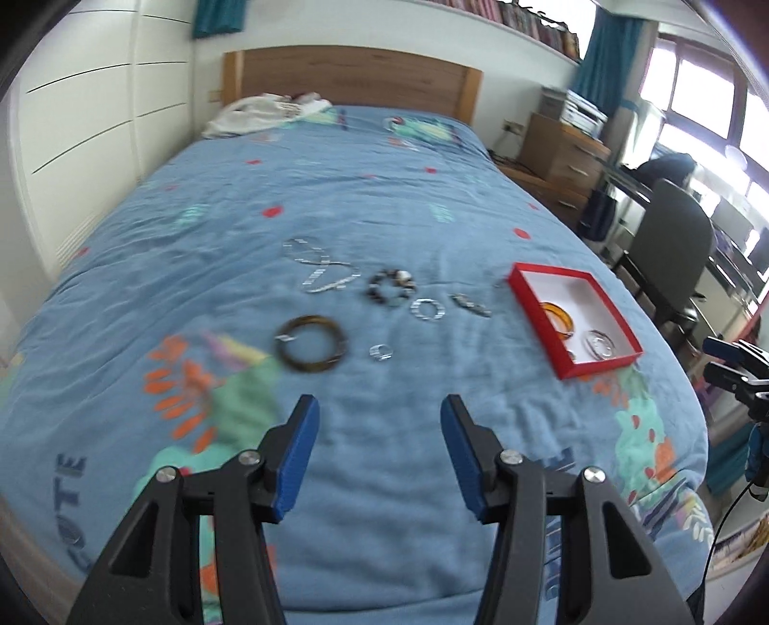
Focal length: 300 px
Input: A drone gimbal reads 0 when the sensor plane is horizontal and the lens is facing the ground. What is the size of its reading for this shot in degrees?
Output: 44
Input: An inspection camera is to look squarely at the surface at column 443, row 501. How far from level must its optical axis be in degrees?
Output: 90
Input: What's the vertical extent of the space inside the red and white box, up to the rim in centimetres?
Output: 3.0
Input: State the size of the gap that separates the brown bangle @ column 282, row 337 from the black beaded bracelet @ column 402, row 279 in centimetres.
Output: 6.7
